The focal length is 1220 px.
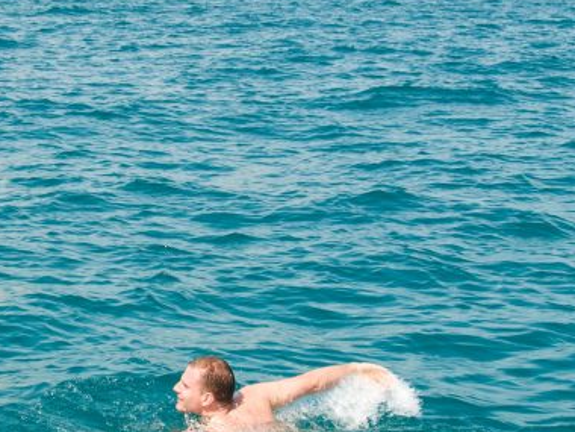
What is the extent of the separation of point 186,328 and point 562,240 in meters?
7.67

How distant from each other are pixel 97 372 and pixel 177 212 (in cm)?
797

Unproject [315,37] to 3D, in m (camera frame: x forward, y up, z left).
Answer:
(57.14, 8.31, -1.27)

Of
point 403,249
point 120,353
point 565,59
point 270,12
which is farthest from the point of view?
point 270,12

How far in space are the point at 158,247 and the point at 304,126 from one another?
12.2 metres

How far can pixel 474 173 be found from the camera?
84.0 ft

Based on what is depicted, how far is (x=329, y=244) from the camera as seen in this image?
64.6 ft

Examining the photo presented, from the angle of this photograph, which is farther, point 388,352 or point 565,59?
point 565,59

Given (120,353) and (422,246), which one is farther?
(422,246)

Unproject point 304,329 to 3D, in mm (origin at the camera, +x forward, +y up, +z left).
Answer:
(15541, -1438, -212)

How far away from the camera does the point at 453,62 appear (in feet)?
149

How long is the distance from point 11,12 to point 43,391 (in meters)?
63.7

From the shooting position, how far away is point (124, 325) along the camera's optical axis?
1535 centimetres

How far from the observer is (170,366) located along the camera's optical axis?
14037 millimetres

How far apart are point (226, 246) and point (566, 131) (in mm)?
14084

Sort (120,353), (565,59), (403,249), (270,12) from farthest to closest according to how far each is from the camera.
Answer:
1. (270,12)
2. (565,59)
3. (403,249)
4. (120,353)

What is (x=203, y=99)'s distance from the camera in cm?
3509

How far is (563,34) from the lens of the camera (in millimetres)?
58798

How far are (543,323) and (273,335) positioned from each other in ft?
11.8

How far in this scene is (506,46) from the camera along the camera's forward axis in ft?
172

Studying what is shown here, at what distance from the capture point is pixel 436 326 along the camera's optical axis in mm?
15925

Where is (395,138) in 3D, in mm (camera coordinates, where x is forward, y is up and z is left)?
(29522, 1844, -2557)

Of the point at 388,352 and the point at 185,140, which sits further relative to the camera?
the point at 185,140
